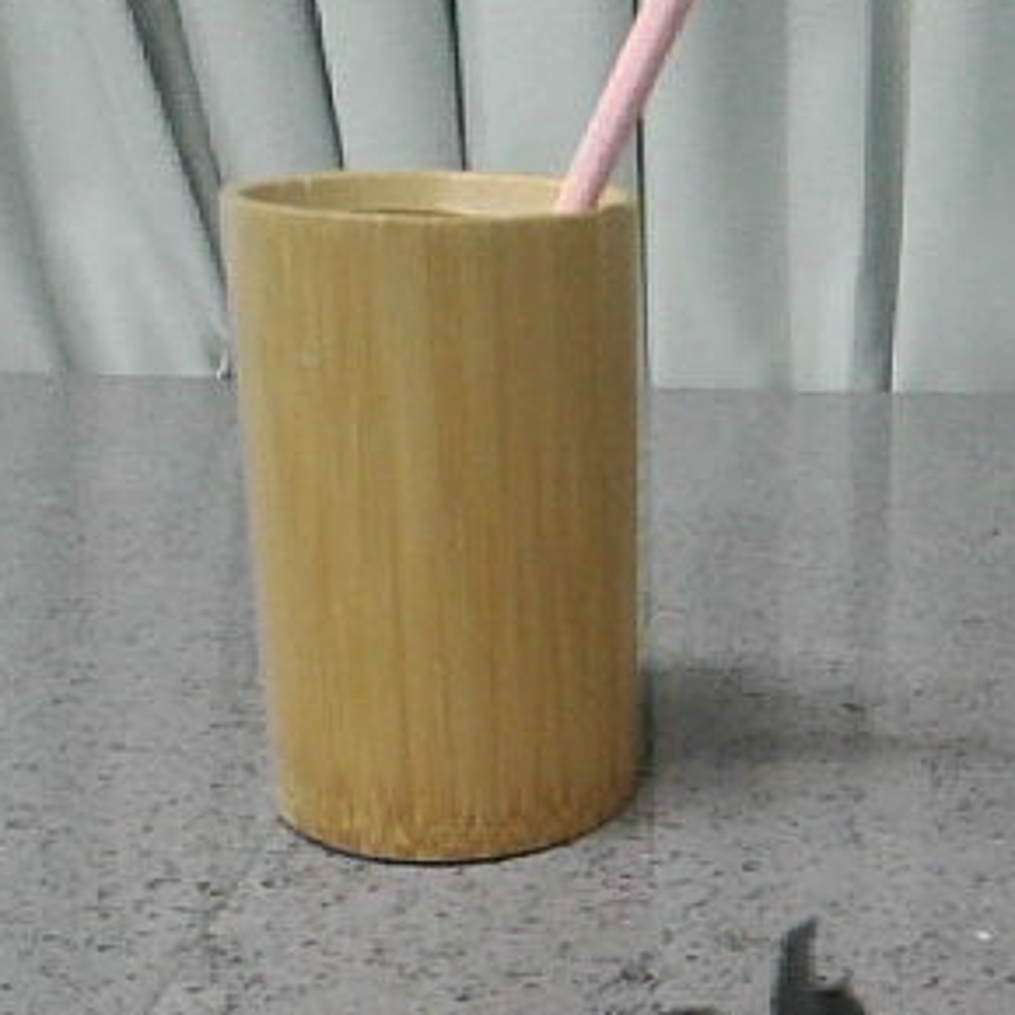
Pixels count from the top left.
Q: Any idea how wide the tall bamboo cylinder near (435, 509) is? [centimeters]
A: 7.6 centimeters
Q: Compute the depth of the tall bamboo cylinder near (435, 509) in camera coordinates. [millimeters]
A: 326 millimeters
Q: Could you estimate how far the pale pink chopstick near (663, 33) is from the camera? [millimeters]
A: 317 millimeters
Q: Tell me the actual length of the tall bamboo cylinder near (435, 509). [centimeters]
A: 15.0 centimeters
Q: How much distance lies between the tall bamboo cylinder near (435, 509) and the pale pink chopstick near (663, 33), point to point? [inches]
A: 3.8 inches
